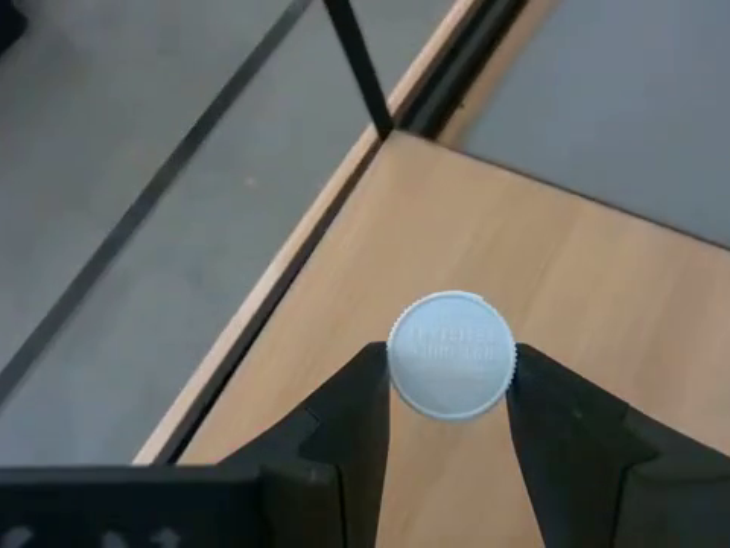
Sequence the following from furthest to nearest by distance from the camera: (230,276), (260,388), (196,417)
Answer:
(230,276) > (196,417) > (260,388)

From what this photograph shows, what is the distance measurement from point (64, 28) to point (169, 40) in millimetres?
526

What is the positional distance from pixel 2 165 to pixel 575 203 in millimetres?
2097

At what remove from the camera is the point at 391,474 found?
0.548 ft

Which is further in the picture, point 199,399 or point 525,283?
point 199,399

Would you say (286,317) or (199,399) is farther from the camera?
(199,399)

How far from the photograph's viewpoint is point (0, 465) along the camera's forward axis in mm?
1323

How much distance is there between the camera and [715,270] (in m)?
0.159

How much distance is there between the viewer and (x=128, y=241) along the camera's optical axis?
1483 millimetres

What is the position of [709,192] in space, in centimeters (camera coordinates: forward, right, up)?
(21.2, 15.8, 3.7)

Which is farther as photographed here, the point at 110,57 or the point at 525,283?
the point at 110,57

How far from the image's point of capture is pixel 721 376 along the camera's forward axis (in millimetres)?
147

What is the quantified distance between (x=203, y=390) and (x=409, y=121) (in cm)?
16.9

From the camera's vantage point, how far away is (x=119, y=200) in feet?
5.102

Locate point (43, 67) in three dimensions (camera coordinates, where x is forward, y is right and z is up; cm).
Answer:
(191.6, -118.7, 76.3)

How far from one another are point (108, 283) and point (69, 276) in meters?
0.155

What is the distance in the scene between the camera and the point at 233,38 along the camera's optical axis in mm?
1677

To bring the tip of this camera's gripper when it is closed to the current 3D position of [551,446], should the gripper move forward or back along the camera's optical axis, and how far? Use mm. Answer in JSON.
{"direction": "back", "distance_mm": 31}

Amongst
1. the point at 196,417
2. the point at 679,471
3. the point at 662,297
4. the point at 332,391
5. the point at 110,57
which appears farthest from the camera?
the point at 110,57

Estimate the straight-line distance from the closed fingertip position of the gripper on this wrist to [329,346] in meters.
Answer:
0.090

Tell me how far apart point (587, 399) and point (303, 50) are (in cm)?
166.2

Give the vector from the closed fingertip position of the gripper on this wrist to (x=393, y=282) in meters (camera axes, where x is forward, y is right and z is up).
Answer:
(0.085, -0.008, 0.017)

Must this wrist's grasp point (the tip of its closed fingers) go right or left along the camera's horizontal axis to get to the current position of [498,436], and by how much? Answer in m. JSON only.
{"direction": "right", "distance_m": 0.026}

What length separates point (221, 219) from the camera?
1.406 metres

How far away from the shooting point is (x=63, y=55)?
75.26 inches

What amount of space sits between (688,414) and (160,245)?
146.3 centimetres

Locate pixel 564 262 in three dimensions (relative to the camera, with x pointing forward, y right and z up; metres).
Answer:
(0.176, 0.074, 0.004)
